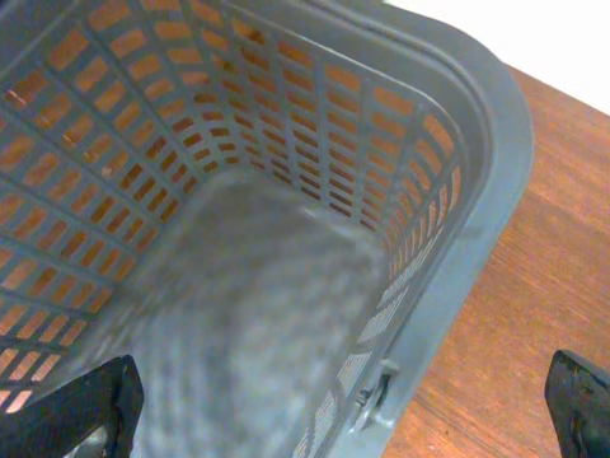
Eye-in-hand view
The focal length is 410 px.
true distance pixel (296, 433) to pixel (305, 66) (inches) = 12.3
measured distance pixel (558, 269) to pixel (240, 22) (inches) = 15.5
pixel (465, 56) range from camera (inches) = 7.9
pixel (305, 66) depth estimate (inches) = 11.1
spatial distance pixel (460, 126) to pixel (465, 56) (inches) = 1.4
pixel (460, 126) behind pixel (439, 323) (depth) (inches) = 2.2
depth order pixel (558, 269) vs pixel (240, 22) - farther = pixel (558, 269)
